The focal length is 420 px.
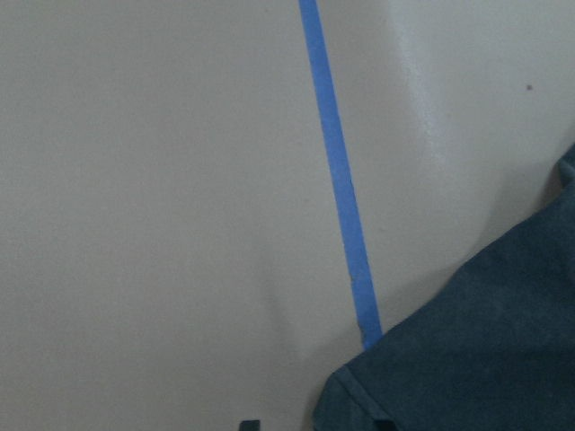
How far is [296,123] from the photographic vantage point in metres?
0.21

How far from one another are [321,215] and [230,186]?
0.148 ft

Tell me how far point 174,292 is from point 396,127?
5.42 inches

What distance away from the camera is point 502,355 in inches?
7.23

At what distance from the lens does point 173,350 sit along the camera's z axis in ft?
0.56

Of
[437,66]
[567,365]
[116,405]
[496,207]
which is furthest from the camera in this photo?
[437,66]

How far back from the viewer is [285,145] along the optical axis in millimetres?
208

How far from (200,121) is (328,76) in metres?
0.07

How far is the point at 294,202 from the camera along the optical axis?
19.9 cm

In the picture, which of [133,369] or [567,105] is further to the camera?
[567,105]

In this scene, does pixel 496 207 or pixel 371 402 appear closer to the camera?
pixel 371 402

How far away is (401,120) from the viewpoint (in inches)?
8.69

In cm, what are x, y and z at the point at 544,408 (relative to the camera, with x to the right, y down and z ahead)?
(11.0, 8.2, 17.8)

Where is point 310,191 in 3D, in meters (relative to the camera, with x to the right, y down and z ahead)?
(0.011, -0.013, 0.201)

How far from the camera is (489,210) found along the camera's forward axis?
211mm

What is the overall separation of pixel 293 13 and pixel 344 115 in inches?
2.71

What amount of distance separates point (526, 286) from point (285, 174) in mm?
124

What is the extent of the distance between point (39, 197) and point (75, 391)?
0.08m

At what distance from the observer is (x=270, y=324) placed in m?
0.18

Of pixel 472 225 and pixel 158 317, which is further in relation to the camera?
pixel 472 225

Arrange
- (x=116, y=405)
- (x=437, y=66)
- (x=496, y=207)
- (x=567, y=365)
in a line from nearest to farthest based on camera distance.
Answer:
(x=116, y=405) < (x=567, y=365) < (x=496, y=207) < (x=437, y=66)

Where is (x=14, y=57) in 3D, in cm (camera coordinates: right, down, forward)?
(-13.5, -7.9, 20.5)

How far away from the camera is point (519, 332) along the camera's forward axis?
18.7 centimetres
